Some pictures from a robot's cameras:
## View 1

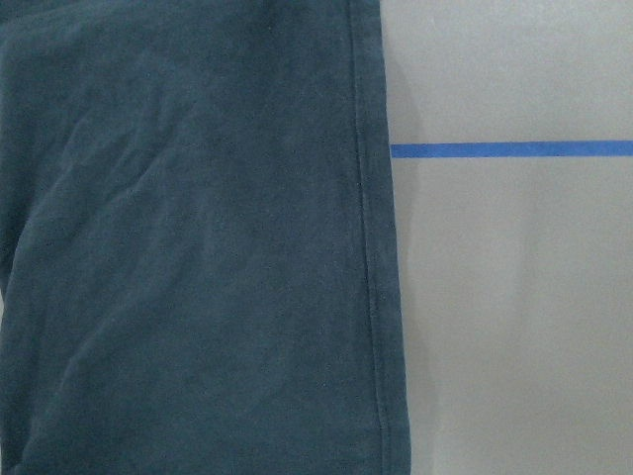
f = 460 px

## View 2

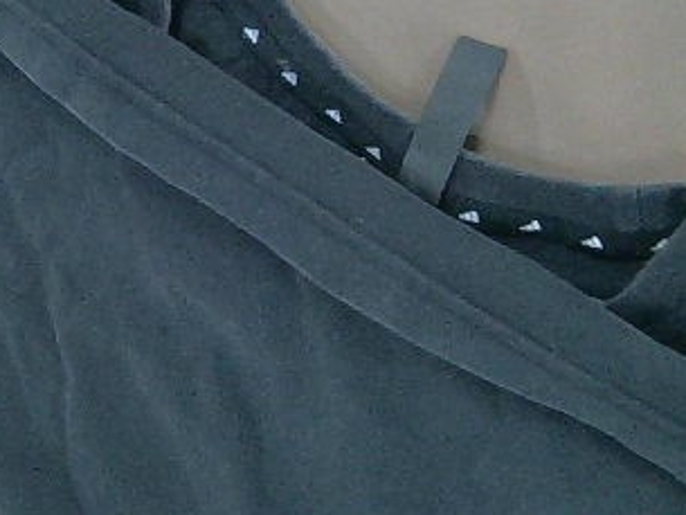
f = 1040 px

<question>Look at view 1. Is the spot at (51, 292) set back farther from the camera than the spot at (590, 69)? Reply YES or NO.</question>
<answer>YES</answer>
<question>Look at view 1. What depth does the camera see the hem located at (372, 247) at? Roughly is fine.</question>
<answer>Approximately 32 cm</answer>
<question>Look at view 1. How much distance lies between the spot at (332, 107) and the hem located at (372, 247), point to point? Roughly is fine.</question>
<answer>Approximately 10 cm</answer>
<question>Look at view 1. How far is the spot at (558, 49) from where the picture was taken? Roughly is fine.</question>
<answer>Approximately 30 cm</answer>
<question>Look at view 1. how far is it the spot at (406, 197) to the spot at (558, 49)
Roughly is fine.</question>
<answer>Approximately 13 cm</answer>
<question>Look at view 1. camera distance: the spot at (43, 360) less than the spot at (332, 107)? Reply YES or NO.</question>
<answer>NO</answer>
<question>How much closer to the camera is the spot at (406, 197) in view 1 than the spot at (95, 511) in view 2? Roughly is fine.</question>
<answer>10 cm</answer>
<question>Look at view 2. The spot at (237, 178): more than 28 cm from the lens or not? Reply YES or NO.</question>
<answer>YES</answer>
